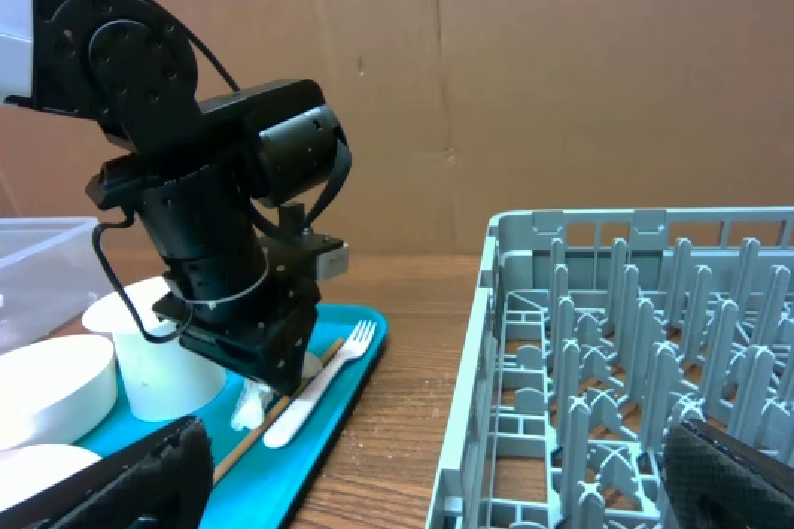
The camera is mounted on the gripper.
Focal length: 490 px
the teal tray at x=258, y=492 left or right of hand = left
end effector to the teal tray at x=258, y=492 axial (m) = 0.150
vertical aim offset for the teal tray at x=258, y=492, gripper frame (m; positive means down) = +0.191
